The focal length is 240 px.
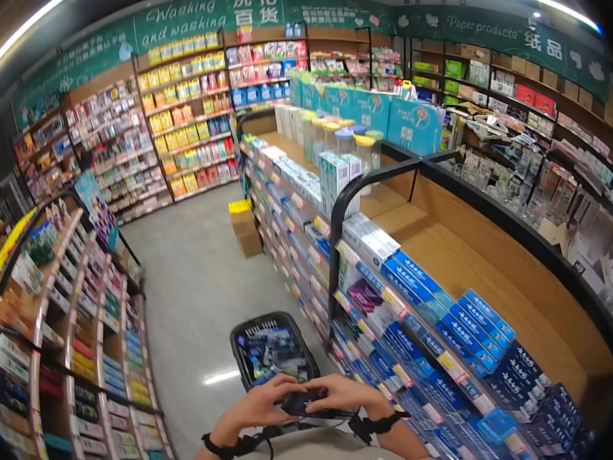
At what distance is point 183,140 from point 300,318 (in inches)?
96.69

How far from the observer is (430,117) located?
2.277 ft

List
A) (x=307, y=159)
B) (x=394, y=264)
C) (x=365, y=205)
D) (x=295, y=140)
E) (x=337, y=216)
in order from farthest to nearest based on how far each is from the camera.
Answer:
(x=295, y=140) > (x=307, y=159) > (x=365, y=205) > (x=337, y=216) > (x=394, y=264)

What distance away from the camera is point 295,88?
1339 mm

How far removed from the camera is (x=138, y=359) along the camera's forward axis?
4.118 ft

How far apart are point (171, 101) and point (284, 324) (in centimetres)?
265.4

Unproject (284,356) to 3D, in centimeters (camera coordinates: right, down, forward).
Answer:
(-11.7, 68.5, 114.0)

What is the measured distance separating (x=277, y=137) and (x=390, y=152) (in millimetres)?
970

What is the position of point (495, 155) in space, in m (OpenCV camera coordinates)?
(1.863, -0.740, 1.683)

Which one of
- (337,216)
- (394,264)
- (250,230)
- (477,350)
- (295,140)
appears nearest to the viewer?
(477,350)

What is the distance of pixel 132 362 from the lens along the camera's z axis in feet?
3.674

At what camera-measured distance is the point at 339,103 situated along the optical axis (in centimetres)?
105.2

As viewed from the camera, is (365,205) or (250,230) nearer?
(365,205)

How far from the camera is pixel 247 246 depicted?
2183 mm

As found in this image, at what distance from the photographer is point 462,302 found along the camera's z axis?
1.523 ft

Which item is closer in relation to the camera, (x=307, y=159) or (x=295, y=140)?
(x=307, y=159)

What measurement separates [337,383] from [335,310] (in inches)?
27.08

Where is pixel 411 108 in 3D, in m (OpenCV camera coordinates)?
(0.402, -0.463, 0.751)

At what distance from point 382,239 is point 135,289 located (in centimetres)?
216.4

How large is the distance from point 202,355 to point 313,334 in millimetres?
1159

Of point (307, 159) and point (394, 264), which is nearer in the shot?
point (394, 264)

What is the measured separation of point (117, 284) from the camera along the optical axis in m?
1.404

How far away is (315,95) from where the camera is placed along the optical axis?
1.202 metres
